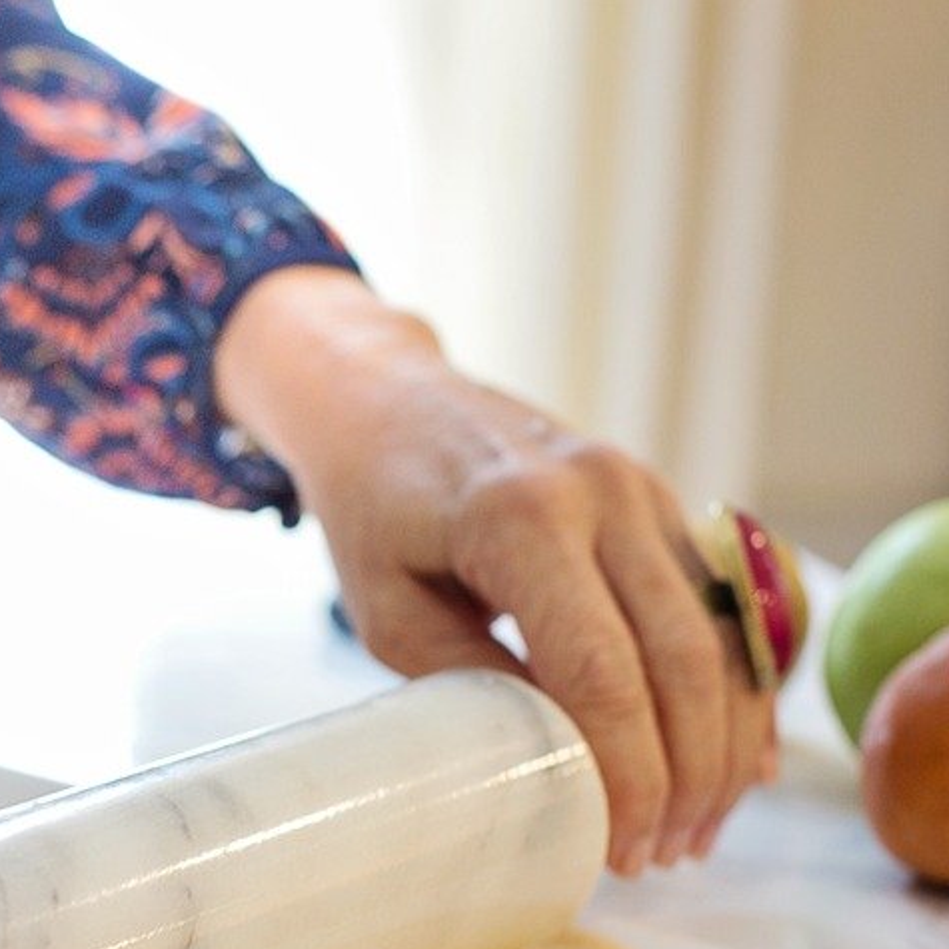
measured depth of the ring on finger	934 mm
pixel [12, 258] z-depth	1100 mm
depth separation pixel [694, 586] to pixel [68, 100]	173 mm
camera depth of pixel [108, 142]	1094 mm
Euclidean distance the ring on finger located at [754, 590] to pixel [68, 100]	269 mm
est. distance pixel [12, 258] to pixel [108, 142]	40 mm
